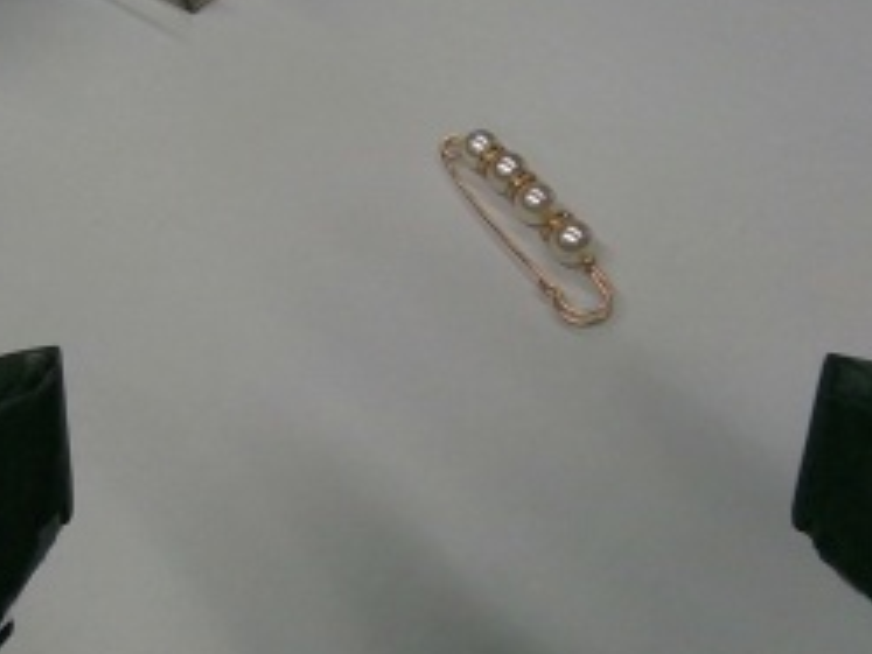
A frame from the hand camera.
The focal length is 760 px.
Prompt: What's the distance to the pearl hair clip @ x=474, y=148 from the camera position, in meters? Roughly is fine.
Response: ~0.22 meters

